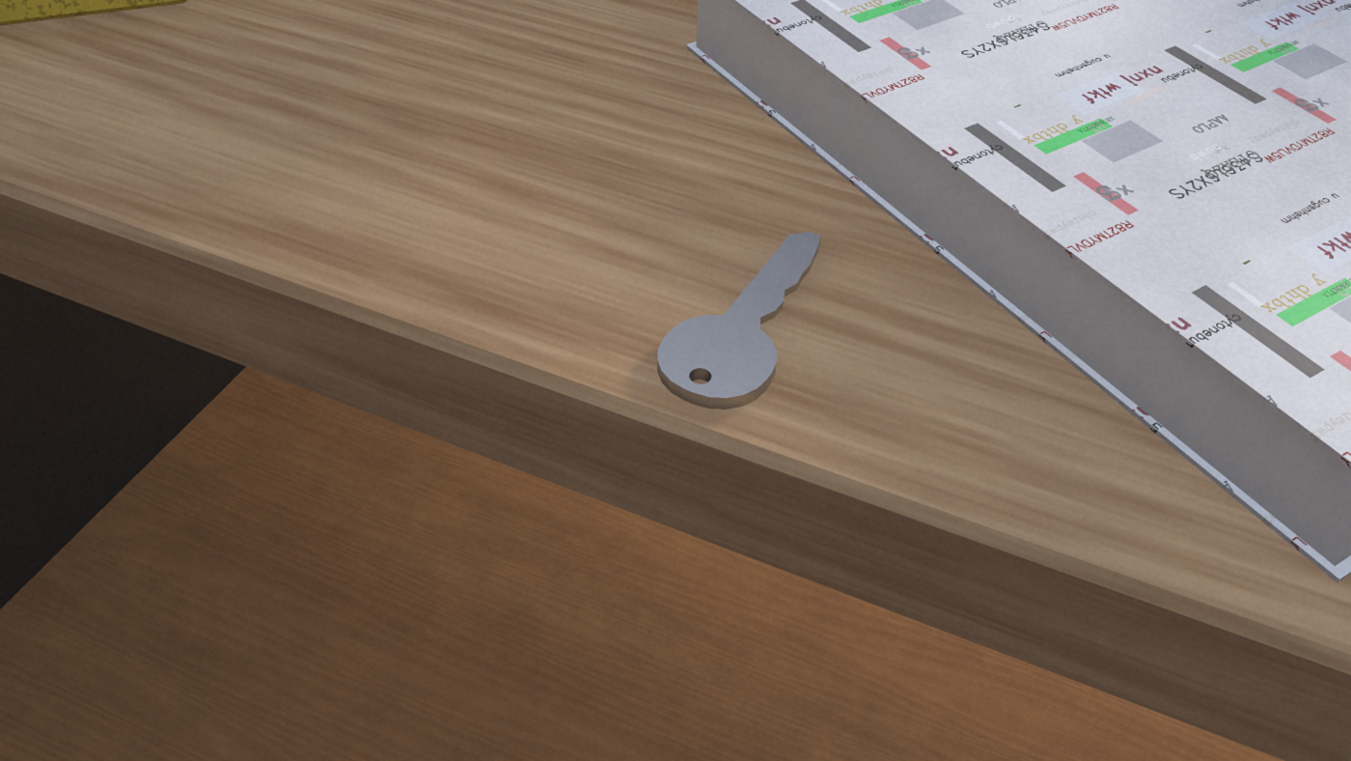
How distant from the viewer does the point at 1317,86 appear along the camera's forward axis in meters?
0.261

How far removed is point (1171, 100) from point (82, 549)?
110.7 centimetres

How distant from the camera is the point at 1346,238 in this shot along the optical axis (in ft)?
0.740

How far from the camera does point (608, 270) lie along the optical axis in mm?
247

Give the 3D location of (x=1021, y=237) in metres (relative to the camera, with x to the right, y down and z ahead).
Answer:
(0.063, -0.026, 0.232)

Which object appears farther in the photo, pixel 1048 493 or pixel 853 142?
pixel 853 142

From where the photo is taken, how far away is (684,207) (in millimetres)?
262

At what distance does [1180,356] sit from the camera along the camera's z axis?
0.210 m

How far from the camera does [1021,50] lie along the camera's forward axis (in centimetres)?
26.8

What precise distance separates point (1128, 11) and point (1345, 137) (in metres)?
0.057

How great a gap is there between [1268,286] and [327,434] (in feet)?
3.684

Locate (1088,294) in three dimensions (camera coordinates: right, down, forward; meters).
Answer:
(0.072, -0.015, 0.223)

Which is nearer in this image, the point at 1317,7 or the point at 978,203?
the point at 978,203

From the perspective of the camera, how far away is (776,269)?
24.5 centimetres

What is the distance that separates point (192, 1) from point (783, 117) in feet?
0.498

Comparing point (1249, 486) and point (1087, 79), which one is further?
point (1087, 79)

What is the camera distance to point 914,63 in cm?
26.3
